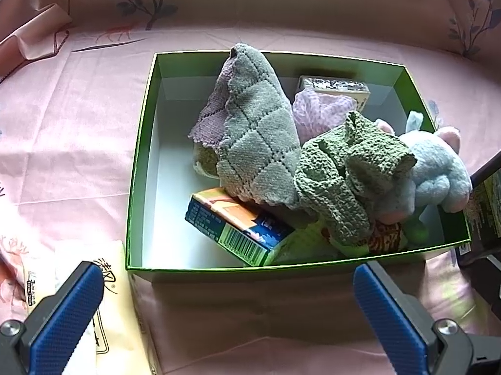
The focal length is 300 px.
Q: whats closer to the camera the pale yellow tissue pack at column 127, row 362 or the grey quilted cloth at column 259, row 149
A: the pale yellow tissue pack
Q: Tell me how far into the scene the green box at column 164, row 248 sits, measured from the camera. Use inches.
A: 10.0 in
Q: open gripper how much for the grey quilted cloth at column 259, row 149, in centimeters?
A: 5.8 cm
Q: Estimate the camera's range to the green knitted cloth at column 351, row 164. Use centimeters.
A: 19.0 cm
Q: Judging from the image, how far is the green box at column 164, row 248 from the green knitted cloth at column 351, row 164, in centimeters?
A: 16.9 cm
